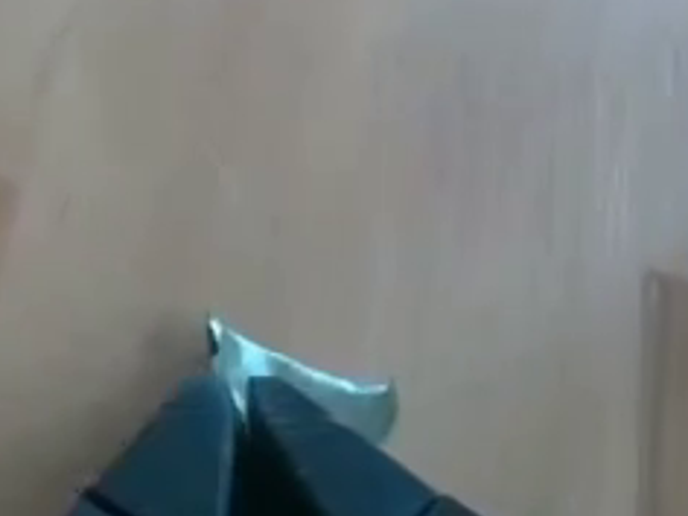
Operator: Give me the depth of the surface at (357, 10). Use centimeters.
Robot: 14.3 cm
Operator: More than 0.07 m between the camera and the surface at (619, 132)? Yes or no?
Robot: yes
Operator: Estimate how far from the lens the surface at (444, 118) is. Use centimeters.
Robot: 14.1 cm
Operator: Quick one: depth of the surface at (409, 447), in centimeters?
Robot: 12.2 cm
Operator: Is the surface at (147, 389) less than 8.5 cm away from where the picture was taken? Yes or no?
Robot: no
